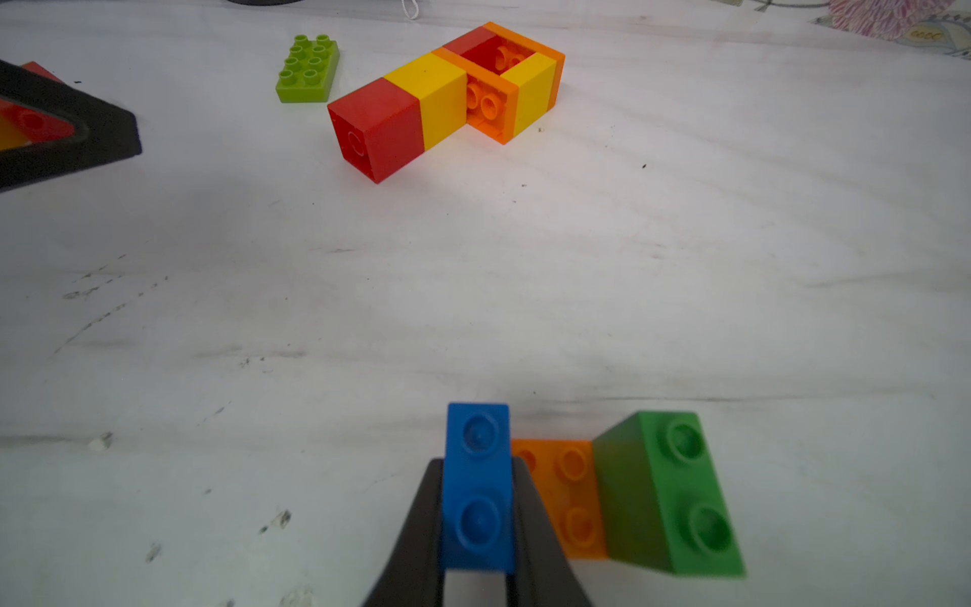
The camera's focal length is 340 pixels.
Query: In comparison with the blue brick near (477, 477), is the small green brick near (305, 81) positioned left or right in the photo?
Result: left
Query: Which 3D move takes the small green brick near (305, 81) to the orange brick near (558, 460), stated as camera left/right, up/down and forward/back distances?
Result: 0.140 m to the right, 0.180 m down, 0.124 m back
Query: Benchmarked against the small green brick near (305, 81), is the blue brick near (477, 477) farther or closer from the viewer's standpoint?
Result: closer
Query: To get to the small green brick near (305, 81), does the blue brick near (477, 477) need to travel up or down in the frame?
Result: up
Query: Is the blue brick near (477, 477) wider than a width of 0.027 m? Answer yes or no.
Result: no
